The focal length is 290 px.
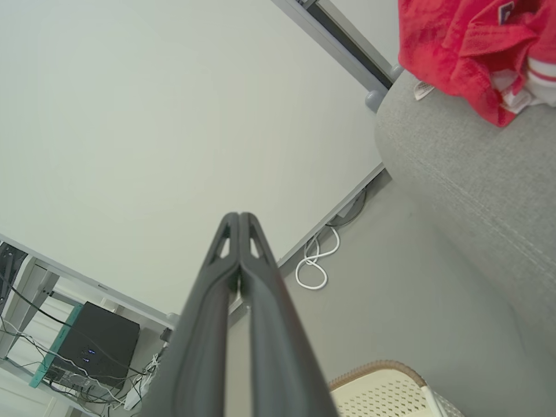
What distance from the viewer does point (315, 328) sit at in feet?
2.550

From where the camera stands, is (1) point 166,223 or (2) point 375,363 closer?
(2) point 375,363

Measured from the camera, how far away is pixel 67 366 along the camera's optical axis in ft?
4.694

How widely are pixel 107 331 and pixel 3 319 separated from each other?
110.4 cm

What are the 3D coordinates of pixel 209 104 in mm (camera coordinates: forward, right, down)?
(670, -168, -253)

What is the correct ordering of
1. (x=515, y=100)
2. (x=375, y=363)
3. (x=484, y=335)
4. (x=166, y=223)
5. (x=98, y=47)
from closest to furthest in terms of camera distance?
(x=515, y=100)
(x=375, y=363)
(x=484, y=335)
(x=98, y=47)
(x=166, y=223)

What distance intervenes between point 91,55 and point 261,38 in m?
0.385

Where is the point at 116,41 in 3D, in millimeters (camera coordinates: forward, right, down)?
(572, -355, -369)

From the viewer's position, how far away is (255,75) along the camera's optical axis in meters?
0.654

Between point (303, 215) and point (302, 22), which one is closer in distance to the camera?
point (302, 22)

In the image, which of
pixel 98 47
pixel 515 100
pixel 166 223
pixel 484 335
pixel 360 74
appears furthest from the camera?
pixel 166 223

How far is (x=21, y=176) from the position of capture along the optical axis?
0.684m

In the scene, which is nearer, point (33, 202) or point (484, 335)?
point (484, 335)

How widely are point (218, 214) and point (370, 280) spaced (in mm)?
446

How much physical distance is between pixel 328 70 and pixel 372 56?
0.345 ft

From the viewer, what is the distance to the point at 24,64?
55.8 cm

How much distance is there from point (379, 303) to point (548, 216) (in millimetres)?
535

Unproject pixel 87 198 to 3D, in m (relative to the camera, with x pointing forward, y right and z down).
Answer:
(0.744, -0.546, -0.029)

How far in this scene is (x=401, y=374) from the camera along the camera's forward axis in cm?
40.6

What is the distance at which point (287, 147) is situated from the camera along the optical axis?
2.475 ft

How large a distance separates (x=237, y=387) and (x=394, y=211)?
0.711 metres

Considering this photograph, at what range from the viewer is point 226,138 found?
719 mm

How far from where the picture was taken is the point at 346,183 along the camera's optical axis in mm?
834
